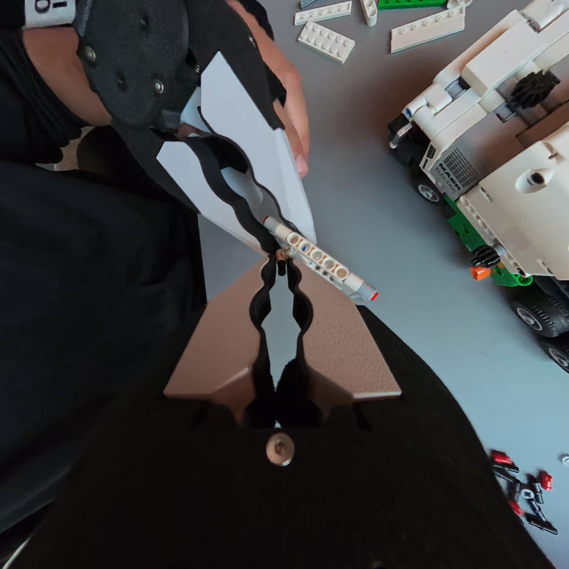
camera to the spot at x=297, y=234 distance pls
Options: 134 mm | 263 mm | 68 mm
134 mm
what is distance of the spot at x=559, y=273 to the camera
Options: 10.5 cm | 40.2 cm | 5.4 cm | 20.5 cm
10.5 cm
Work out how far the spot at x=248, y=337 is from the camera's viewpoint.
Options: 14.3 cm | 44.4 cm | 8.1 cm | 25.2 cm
8.1 cm
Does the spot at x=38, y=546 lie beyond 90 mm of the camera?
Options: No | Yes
No
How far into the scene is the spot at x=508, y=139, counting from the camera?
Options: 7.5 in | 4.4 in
4.4 in
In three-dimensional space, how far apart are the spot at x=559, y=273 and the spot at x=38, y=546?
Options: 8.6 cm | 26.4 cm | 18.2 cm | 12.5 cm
18.2 cm
